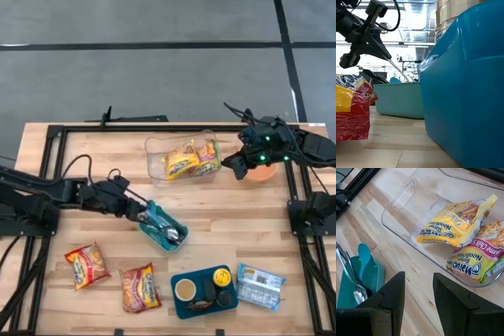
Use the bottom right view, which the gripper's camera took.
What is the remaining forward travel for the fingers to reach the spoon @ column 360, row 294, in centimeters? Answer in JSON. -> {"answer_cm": 23.1}
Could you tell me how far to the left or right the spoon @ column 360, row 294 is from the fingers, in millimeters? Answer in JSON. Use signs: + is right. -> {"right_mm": -128}
